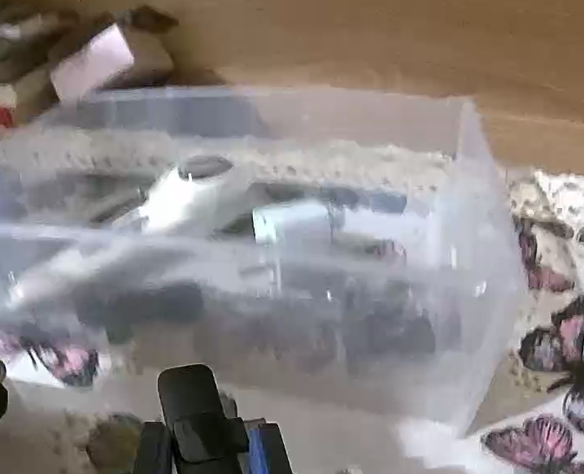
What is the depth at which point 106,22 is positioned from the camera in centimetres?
33.8

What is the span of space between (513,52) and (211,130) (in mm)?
235

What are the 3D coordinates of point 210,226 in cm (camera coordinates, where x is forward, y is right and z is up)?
(27.6, -4.5, 0.6)

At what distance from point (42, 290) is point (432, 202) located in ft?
0.767

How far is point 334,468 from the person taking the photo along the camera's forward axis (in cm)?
16.9

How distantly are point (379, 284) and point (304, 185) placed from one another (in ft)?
0.621

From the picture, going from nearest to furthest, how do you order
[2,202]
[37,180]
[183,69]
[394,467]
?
1. [394,467]
2. [2,202]
3. [37,180]
4. [183,69]

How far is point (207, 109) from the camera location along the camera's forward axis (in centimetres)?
30.6

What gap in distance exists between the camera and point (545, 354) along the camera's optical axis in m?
0.212

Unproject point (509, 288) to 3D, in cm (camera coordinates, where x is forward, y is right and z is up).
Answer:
(13.8, 6.5, -1.3)

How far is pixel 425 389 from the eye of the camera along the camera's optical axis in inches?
6.84

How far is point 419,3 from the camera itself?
0.338 meters

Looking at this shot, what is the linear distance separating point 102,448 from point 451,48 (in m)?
0.350

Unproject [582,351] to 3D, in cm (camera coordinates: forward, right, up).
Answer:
(21.1, 14.4, -4.8)

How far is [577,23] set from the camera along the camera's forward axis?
310mm

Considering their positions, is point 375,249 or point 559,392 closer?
point 559,392

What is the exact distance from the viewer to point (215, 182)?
0.268m

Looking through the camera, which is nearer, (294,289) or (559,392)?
(294,289)

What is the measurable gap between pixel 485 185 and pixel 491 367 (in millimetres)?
78

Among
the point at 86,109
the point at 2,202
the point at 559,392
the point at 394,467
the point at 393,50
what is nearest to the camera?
the point at 394,467

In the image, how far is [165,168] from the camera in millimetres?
352

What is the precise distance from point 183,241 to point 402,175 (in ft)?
0.677
